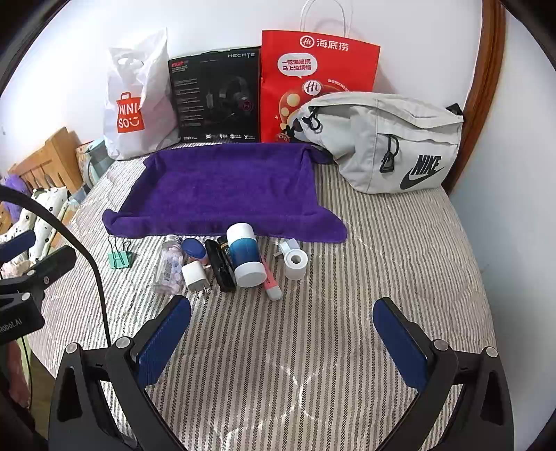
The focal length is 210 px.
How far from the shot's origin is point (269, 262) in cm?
28.4

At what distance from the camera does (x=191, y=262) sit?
278 mm

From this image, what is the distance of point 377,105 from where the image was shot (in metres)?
0.260

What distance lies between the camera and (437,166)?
13.27 inches

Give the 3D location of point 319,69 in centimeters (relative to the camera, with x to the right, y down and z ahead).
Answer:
(6.9, -31.3, 30.6)

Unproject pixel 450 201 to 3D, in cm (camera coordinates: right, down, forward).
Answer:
(53.9, -11.2, 52.4)

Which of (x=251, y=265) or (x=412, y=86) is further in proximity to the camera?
(x=412, y=86)

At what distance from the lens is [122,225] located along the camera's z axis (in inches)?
10.75

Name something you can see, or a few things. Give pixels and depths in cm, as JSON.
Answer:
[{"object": "purple towel tray", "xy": [222, 183], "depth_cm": 37.3}]

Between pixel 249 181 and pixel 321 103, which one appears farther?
pixel 249 181

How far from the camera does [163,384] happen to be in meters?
0.174

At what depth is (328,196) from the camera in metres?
0.370

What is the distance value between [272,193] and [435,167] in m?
0.336

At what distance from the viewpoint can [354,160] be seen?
340 mm

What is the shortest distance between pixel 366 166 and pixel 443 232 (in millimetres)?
206

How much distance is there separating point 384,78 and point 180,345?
2.266 feet

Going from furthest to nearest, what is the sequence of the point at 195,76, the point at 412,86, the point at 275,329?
the point at 412,86 → the point at 195,76 → the point at 275,329

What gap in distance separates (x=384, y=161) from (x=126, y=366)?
0.382 metres
